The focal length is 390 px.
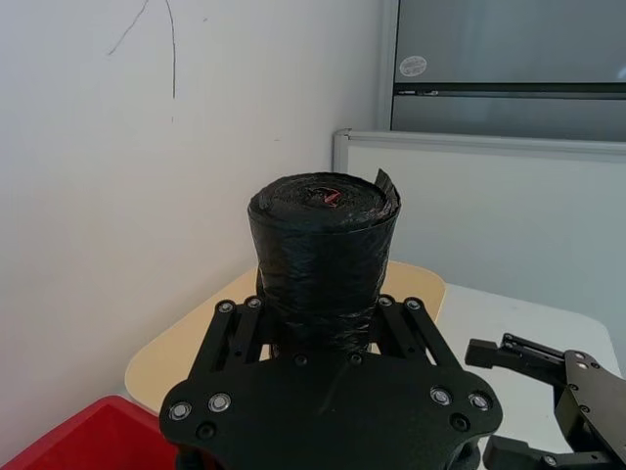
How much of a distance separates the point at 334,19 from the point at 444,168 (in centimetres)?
33.8

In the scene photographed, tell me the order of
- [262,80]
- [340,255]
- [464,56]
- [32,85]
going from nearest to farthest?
[340,255] → [32,85] → [262,80] → [464,56]

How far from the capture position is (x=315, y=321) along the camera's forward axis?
5.40 inches

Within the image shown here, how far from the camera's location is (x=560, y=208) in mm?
679

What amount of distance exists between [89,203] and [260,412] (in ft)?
1.077

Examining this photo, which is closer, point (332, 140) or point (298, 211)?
point (298, 211)

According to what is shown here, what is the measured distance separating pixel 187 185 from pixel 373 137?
1.390 feet

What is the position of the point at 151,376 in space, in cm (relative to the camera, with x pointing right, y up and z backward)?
(-16.3, -14.7, -38.1)

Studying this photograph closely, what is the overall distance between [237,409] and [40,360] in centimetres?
33.2

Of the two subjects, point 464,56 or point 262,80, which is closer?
point 262,80

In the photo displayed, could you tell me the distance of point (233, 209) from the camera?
0.551 meters

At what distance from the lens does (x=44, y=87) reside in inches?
11.83

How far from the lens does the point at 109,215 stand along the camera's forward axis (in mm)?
377

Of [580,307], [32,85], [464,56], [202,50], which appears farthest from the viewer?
[464,56]

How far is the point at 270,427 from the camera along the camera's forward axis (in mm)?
99

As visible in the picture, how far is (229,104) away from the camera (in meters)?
0.490

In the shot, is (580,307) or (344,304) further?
(580,307)

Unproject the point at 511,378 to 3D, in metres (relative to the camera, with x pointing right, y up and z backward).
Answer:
(0.280, -0.213, -0.545)

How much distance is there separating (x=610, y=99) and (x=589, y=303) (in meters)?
0.458

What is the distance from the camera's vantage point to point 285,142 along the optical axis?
634 mm

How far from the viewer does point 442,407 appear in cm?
10.4

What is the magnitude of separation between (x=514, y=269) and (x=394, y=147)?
13.05 inches

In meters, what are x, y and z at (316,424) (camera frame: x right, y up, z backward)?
(0.000, -0.051, -0.100)
